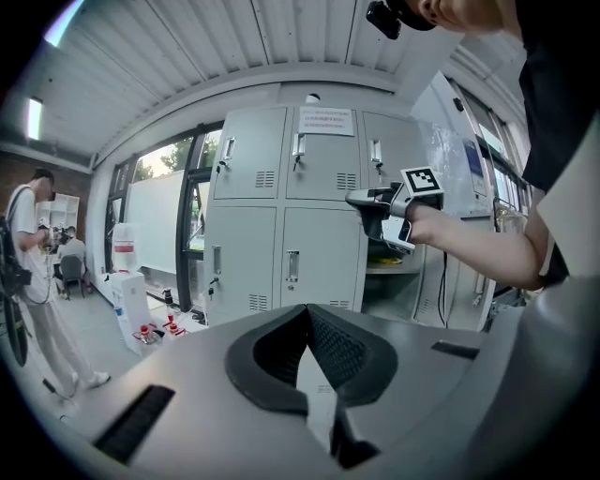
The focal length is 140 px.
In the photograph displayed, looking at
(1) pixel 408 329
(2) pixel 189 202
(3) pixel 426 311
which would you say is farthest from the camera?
(2) pixel 189 202

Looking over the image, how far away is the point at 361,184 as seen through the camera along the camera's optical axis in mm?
467

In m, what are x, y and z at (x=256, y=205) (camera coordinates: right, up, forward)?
(-0.165, 0.113, 0.487)

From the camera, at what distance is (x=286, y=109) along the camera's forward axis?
485mm

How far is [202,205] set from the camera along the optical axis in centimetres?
134.9

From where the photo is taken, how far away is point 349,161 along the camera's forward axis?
0.469 metres

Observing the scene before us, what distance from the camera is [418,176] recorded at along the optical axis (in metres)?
0.205

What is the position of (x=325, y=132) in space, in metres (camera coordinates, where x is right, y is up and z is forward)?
(0.090, 0.404, 0.471)

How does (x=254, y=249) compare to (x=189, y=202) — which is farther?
(x=189, y=202)

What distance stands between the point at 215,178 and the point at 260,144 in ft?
0.741

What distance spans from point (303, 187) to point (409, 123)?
23.53 inches

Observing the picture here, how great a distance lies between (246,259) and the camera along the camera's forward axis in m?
0.487

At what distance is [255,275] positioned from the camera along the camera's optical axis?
485 millimetres

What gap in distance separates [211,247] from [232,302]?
0.226m

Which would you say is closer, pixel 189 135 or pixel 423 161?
pixel 423 161

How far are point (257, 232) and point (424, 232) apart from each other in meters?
0.467

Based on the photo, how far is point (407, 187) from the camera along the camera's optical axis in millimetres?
212
